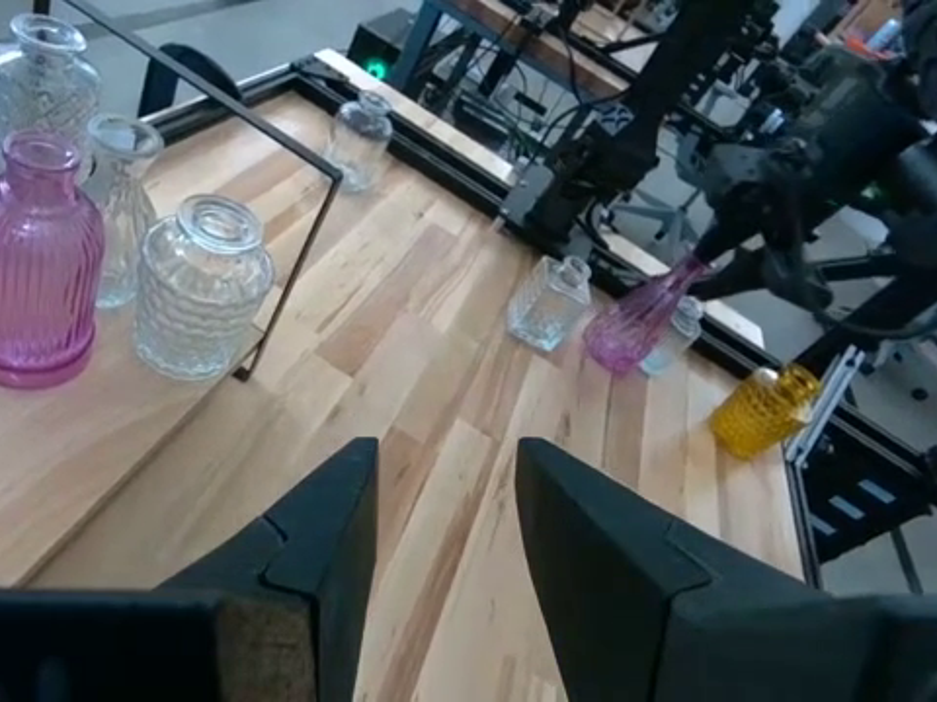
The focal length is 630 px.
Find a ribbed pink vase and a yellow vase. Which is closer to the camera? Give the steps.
Ribbed pink vase: pixel (32, 223), depth ≈ 27.9 cm
Yellow vase: pixel (760, 416), depth ≈ 65.2 cm
Depths: 27.9 < 65.2
Answer: ribbed pink vase
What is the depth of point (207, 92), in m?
0.35
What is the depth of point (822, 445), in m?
0.80
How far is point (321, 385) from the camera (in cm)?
48.7
